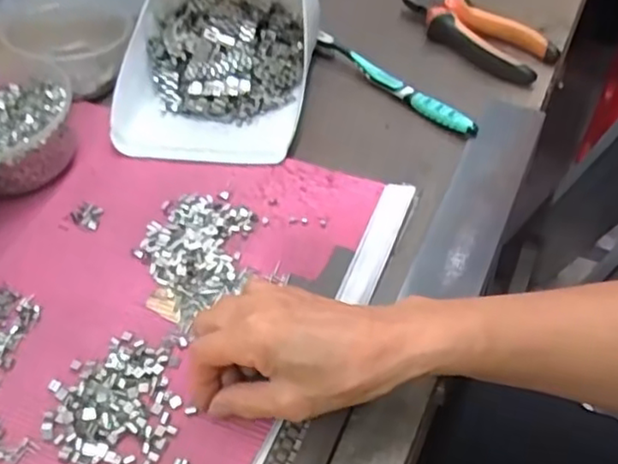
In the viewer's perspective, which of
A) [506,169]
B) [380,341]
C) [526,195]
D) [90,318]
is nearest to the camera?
[380,341]

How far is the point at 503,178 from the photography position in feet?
1.62

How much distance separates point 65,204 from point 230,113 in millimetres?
149

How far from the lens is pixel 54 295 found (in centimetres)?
45.7

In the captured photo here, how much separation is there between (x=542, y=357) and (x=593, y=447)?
9.04 inches

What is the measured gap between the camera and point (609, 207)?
943 millimetres

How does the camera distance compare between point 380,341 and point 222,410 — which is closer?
point 380,341

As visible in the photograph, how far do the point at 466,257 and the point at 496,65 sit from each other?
7.84 inches

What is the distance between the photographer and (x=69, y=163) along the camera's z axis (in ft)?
1.72

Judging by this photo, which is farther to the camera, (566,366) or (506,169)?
(506,169)

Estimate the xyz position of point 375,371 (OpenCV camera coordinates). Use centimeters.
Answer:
(3.5, 7.3, 34.1)

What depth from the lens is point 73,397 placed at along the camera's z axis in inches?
15.78

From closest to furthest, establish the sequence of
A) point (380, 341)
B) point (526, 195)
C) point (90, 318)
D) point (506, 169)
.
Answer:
point (380, 341) < point (90, 318) < point (506, 169) < point (526, 195)

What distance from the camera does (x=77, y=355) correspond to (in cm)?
42.5

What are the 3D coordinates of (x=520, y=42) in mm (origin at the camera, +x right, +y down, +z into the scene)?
(186, -166, 585)

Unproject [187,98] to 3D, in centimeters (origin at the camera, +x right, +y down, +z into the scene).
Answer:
(-10.2, -11.1, 55.8)

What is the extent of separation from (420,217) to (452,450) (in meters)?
0.21

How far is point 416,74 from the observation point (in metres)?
0.60

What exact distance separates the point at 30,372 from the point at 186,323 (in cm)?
10.2

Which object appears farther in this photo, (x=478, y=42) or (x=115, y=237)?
(x=478, y=42)

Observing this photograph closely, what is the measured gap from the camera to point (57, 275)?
46.7 cm

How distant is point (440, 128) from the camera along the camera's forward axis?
53.8 cm

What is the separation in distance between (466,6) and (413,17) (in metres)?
0.05
